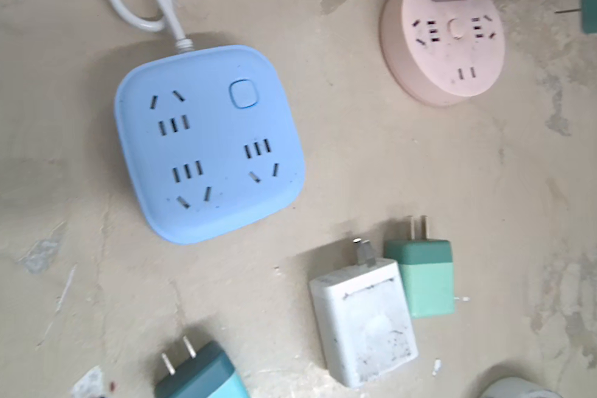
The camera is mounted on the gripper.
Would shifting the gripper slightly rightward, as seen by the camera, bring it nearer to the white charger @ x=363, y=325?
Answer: Yes
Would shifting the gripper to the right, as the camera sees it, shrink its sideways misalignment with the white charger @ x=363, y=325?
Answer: Yes
